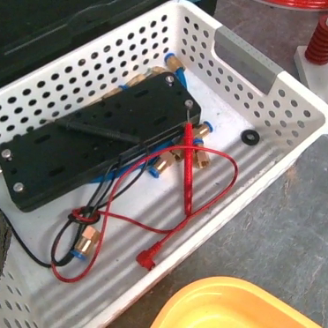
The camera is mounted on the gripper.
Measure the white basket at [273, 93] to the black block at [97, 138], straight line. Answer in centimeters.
Just about 17.7 centimeters.
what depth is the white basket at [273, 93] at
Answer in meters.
Maybe 0.331 meters.
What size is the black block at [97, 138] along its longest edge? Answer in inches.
My estimate is 7.9 inches.
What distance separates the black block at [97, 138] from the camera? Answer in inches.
It's 13.5 inches away.
